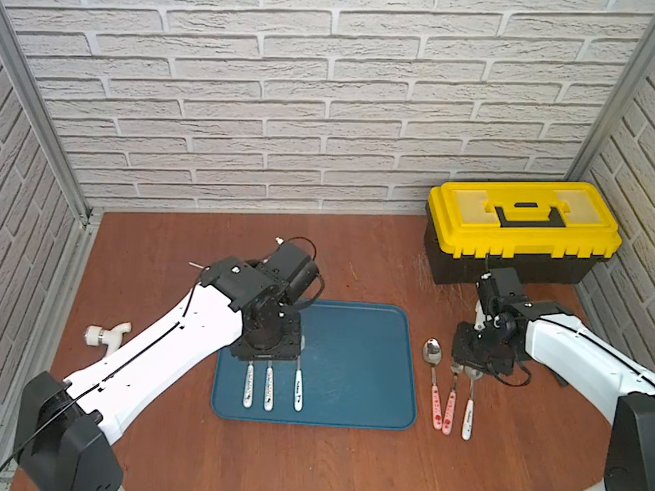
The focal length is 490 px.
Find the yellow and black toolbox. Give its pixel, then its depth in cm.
(476, 233), 97.7 cm
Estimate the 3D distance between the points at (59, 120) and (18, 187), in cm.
17.7
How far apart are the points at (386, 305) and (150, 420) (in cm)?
52.9
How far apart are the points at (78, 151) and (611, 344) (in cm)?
124.7
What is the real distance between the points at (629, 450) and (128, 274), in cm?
96.2
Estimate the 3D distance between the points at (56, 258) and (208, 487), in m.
0.658
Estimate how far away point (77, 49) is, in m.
0.945
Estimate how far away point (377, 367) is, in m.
0.963
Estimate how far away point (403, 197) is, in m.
1.231
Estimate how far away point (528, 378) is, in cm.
72.8
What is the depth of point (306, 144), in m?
1.115
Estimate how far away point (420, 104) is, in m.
1.037
